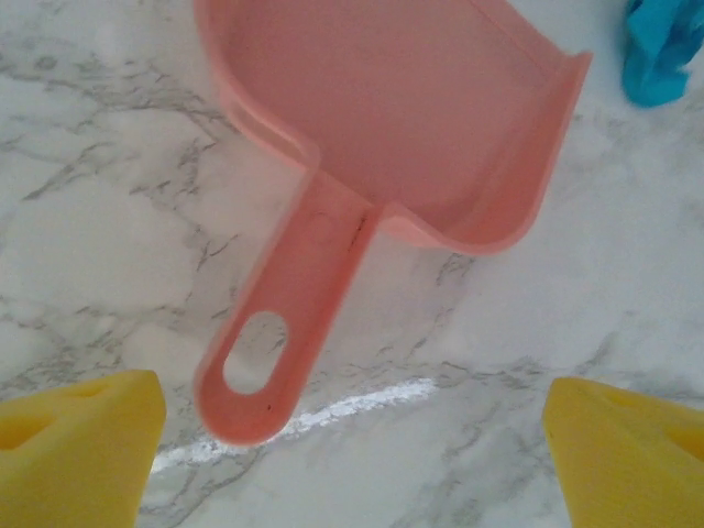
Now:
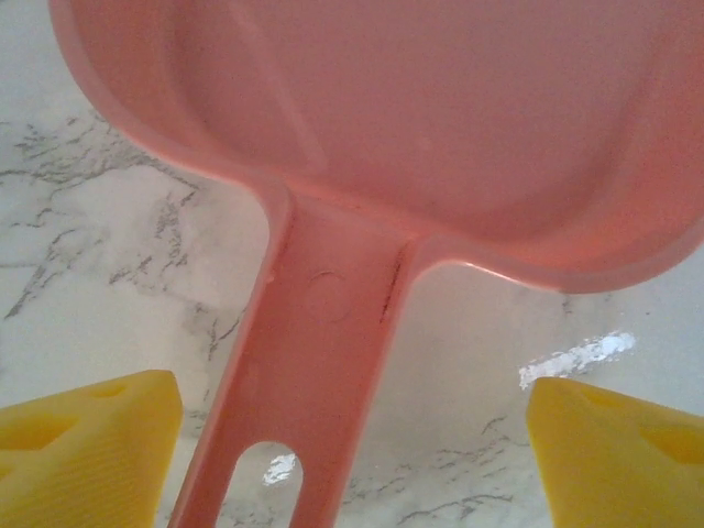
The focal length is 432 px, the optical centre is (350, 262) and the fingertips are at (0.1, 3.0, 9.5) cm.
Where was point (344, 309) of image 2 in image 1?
[329, 239]
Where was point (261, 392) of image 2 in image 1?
[276, 278]
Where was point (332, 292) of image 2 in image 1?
[324, 226]
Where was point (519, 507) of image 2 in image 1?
[391, 411]
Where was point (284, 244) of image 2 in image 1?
[312, 188]
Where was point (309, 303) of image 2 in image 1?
[310, 229]
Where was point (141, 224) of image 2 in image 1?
[167, 155]
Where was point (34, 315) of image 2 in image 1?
[52, 204]
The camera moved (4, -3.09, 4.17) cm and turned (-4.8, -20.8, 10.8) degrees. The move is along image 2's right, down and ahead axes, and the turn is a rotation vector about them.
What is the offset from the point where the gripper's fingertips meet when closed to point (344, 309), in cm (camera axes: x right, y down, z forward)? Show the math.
In image 1: (329, 239)
Lens distortion: small
With the camera's turn undone = (329, 239) rotated by (4.8, 20.8, -10.8) degrees = (482, 189)
Shift in x = 482 − 344 = 138 px
Pixels from centre = 482 − 350 = 132 px
Depth = (focal length × move right − pixels from centre × move ahead) ÷ shift = (432 × 4 − 132 × 4.17) ÷ 138 = (1728 − 550.44) ÷ 138 = 1177.56 ÷ 138 = 8.5 cm
Right of the camera = (x − centre x) × depth ÷ focal length = (344 − 350) × 8.5 ÷ 432 = -0.1 cm
Down from the camera = (y − centre y) × depth ÷ focal length = (309 − 262) × 8.5 ÷ 432 = 0.9 cm
Offset = (right, down, depth) − fingertips = (-0.1, 0.9, 8.5) − (0.1, 3.0, 9.5) = (-0.2, -2.1, -1.0) cm
Would closing now pinch that exact spot? no
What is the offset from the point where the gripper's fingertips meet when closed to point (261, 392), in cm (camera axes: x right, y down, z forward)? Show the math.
In image 1: (276, 278)
Lens distortion: small
With the camera's turn undone = (276, 278) rotated by (4.8, 20.8, -10.8) degrees = (435, 240)
Shift in x = 435 − 261 = 174 px
Pixels from centre = 435 − 350 = 85 px
Depth = (focal length × move right − pixels from centre × move ahead) ÷ shift = (432 × 4 − 85 × 4.17) ÷ 174 = (1728 − 354.45) ÷ 174 = 1373.55 ÷ 174 = 7.9 cm
Right of the camera = (x − centre x) × depth ÷ focal length = (261 − 350) × 7.9 ÷ 432 = -1.6 cm
Down from the camera = (y − centre y) × depth ÷ focal length = (392 − 262) × 7.9 ÷ 432 = 2.4 cm
Offset = (right, down, depth) − fingertips = (-1.6, 2.4, 7.9) − (0.1, 3.0, 9.5) = (-1.7, -0.6, -1.6) cm
Would closing now pinch that exact spot? maybe
